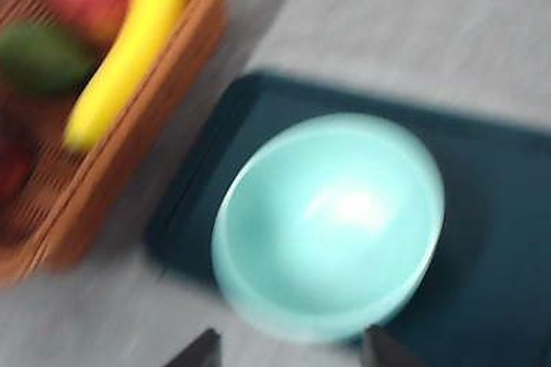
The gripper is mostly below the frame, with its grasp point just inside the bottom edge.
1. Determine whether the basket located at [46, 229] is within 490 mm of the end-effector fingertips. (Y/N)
Y
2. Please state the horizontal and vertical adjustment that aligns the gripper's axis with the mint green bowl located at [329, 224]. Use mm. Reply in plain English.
The in-plane displacement from the gripper axis to the mint green bowl located at [329, 224] amounts to 25 mm to the right and 89 mm down.
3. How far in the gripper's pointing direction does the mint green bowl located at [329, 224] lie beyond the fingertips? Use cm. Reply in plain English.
In the gripper's forward direction, the gap from the tips to the mint green bowl located at [329, 224] measures 25.9 cm.
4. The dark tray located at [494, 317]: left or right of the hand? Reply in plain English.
Aligning the TCP with the dark tray located at [494, 317] requires a shift to the right.
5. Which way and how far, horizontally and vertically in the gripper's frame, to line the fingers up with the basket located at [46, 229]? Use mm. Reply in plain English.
To center the basket located at [46, 229] on the tool axis, the gripper moves 142 mm to the left and 83 mm down.
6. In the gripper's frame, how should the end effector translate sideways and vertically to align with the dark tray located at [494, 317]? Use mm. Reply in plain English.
The in-plane displacement from the gripper axis to the dark tray located at [494, 317] amounts to 110 mm to the right and 114 mm down.
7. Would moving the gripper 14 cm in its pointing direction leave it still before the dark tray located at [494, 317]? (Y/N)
Y
